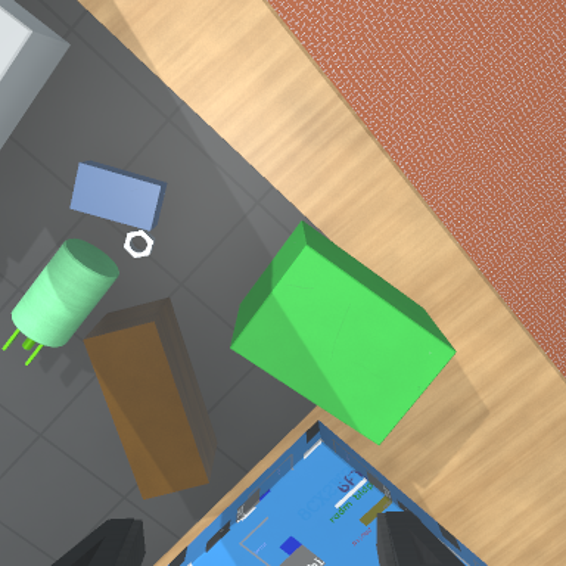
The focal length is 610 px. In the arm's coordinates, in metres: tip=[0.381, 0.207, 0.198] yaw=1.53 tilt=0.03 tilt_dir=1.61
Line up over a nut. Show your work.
Nut: at (133, 248)
Where the gripper would land: (272, 309)
Offset right in the picture ≈ -0.070 m
Offset up in the picture ≈ 0.015 m
Picture right, in the arm's axes = (cos(yaw), sin(yaw)) = (cos(1.53), sin(1.53)) = (0.041, 0.999)
Picture up, in the arm's axes = (-sin(yaw), cos(yaw)) = (-0.999, 0.041)
Move = offset right × picture right + offset up × picture up = -0.070 × (0.041, 0.999) + 0.015 × (-0.999, 0.041) = (-0.018, -0.069) m
Target = tip + move = (0.381, 0.207) + (-0.018, -0.069) = (0.363, 0.138) m
Length of the move = √((-0.018)² + (-0.069)²) = 0.071 m
Lined up already (within 0.02 m)? 0.071 ≥ 0.02, so no
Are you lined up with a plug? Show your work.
Plug: at (62, 295)
Where the gripper would land: (272, 309)
Offset right in the picture ≈ -0.097 m
Offset up in the picture ≈ -0.001 m
Picture right, in the arm's axes = (cos(yaw), sin(yaw)) = (cos(1.53), sin(1.53)) = (0.041, 0.999)
Picture up, in the arm's axes = (-sin(yaw), cos(yaw)) = (-0.999, 0.041)
Move = offset right × picture right + offset up × picture up = -0.097 × (0.041, 0.999) + (-0.001) × (-0.999, 0.041) = (-0.003, -0.097) m
Target = tip + move = (0.381, 0.207) + (-0.003, -0.097) = (0.378, 0.110) m
Length of the move = √((-0.003)² + (-0.097)²) = 0.097 m
Lined up (within 0.02 m)? 0.097 ≥ 0.02, so no
